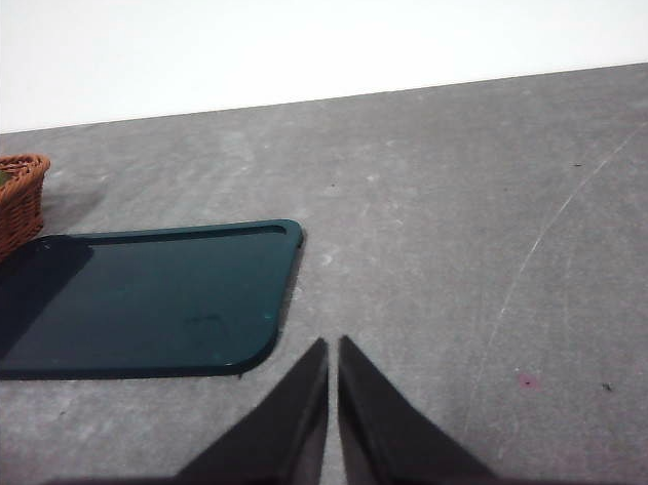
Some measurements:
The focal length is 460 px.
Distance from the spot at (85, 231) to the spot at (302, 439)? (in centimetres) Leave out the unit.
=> 44.3
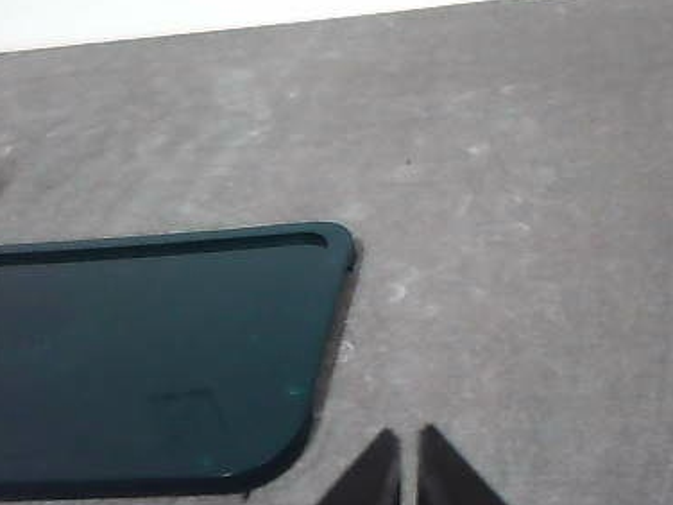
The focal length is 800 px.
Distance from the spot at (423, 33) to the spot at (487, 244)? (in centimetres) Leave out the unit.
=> 32.0
